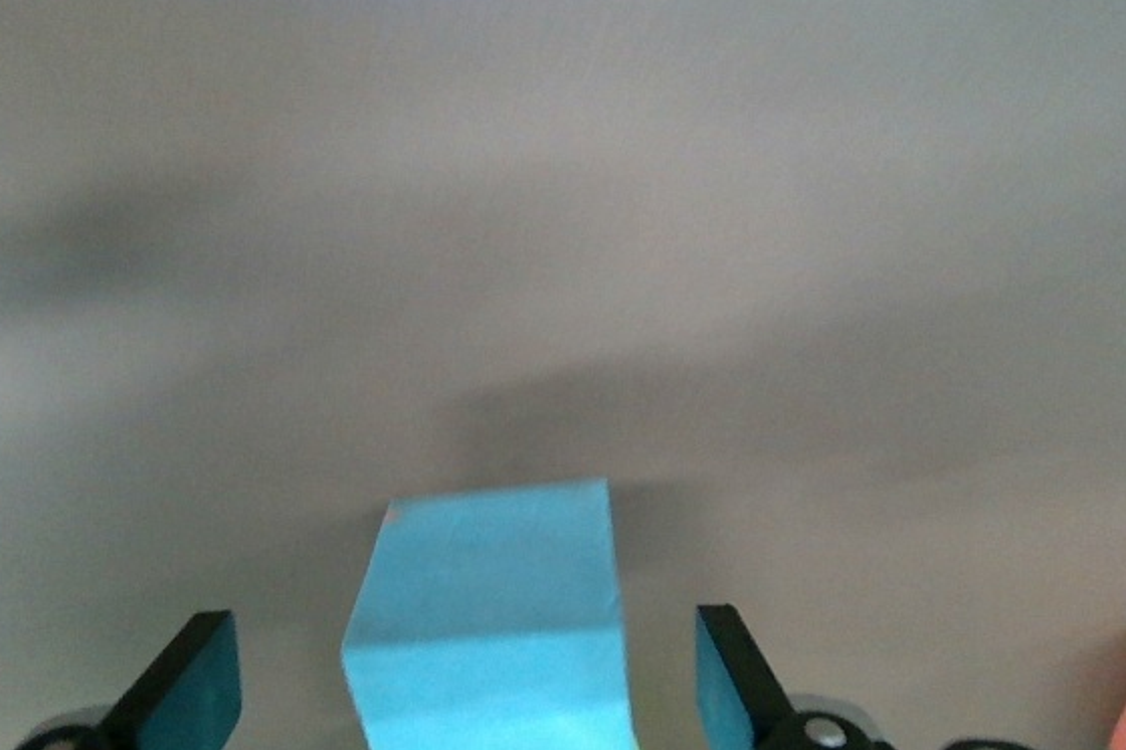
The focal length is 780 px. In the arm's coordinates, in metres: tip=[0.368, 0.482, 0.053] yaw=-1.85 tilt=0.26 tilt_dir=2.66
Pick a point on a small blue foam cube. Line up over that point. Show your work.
Small blue foam cube: at (495, 644)
Spot straight below the gripper: (470, 618)
Error right in the picture ≈ 0.006 m
Error up in the picture ≈ 0.009 m, ignoring height (the point only appears below the landing spot because of the viewpoint)
Picture right, in the arm's axes = (cos(yaw), sin(yaw)) = (cos(-1.85), sin(-1.85)) = (-0.276, -0.961)
Picture up, in the arm's axes = (-sin(yaw), cos(yaw)) = (0.961, -0.276)
Move = error right × picture right + error up × picture up = 0.006 × (-0.276, -0.961) + 0.009 × (0.961, -0.276) = (0.007, -0.008) m
Goal = tip + move = (0.368, 0.482) + (0.007, -0.008) = (0.375, 0.474) m
Length of the move = √(0.007² + (-0.008)²) = 0.011 m
Lined up before moving (within 0.02 m)? 0.011 < 0.02, so yes
